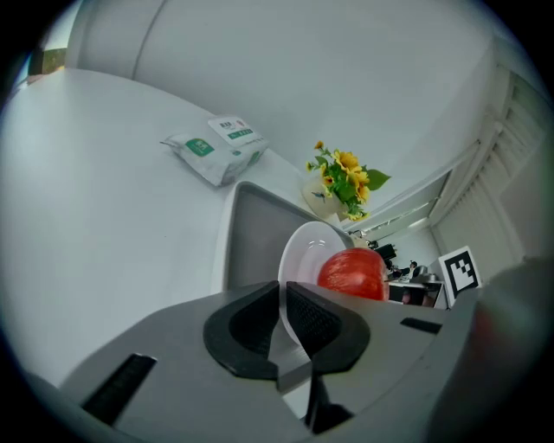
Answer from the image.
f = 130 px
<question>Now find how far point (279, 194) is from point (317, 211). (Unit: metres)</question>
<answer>Around 0.126 m</answer>
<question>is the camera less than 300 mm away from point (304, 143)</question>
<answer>No</answer>
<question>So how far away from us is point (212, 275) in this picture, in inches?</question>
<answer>Around 4.8 in</answer>
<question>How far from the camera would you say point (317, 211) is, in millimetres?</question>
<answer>Around 349 mm</answer>
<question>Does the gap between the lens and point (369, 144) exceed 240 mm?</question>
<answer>Yes</answer>
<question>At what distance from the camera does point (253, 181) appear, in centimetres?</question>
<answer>Around 24.8 cm</answer>
